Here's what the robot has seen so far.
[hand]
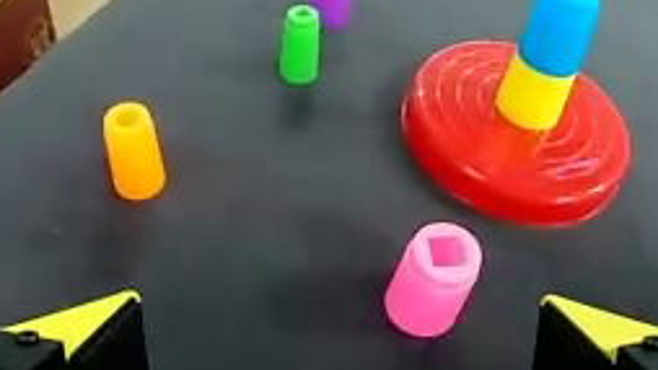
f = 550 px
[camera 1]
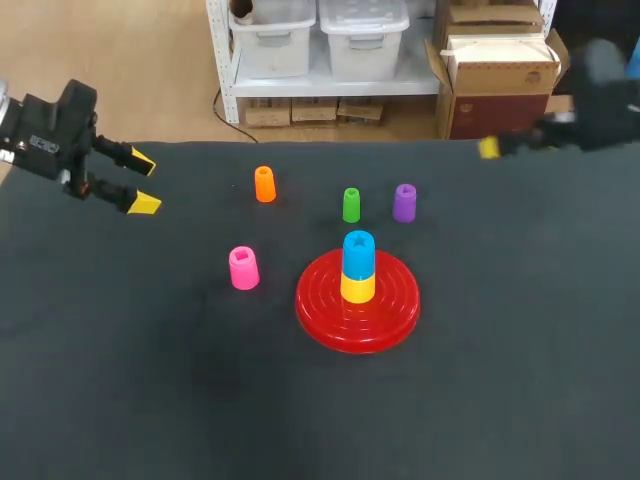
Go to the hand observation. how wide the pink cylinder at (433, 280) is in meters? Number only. 0.037
